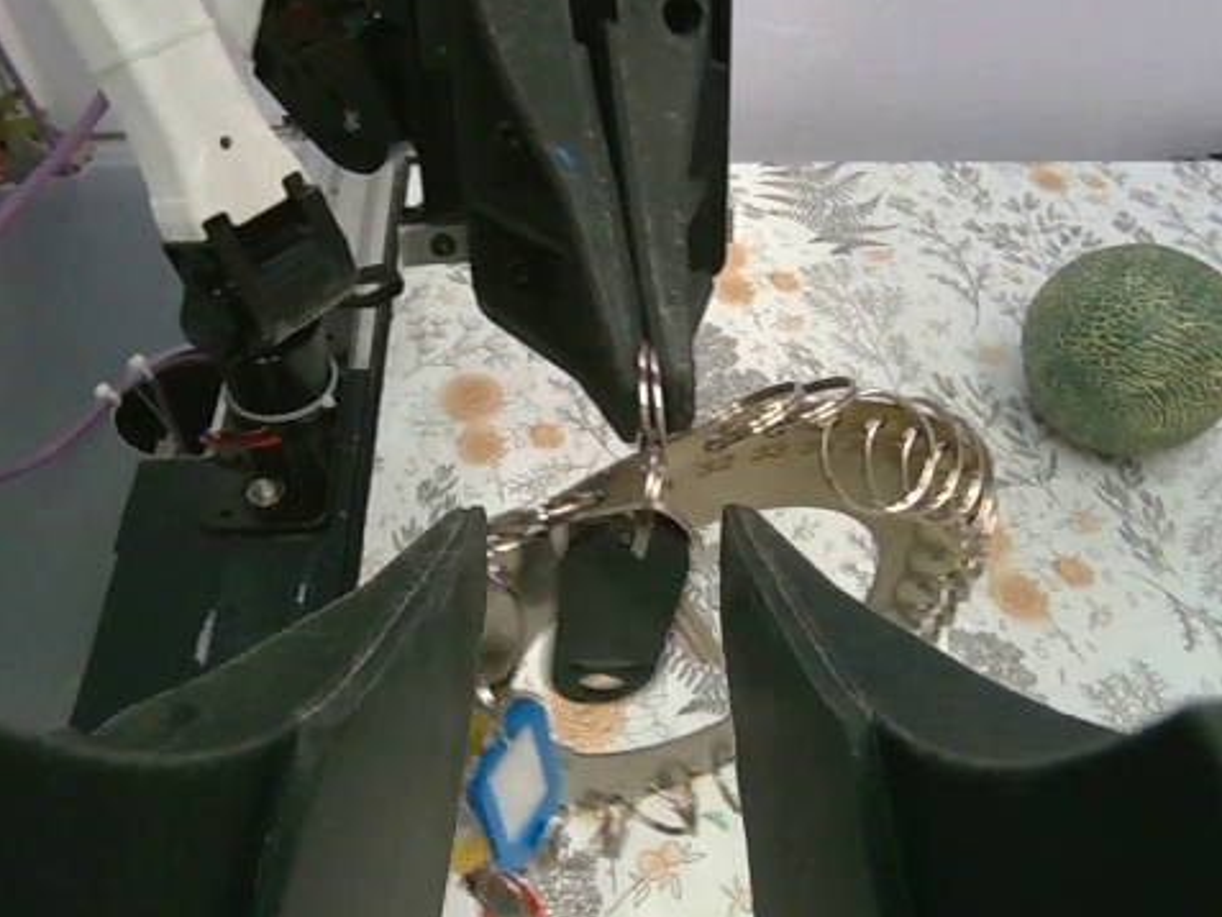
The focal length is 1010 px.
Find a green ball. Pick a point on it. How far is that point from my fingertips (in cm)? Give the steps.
Where the fingertips would meet: pixel (601, 527), depth ~ 14.9 cm
Green ball: pixel (1141, 336), depth ~ 52.4 cm
Ahead = object depth - fingertip depth = 52.4 - 14.9 = 37.5 cm
Right of the fingertips ~ 27.9 cm
Down from the fingertips ~ -5.1 cm
Total distance = sqrt(ahead**2 + right**2 + down**2) = sqrt(37.5**2 + 27.9**2 + (-5.1)**2) = 47.0 cm
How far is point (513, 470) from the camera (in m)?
0.58
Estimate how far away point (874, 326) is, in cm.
68.1
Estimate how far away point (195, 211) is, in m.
0.47
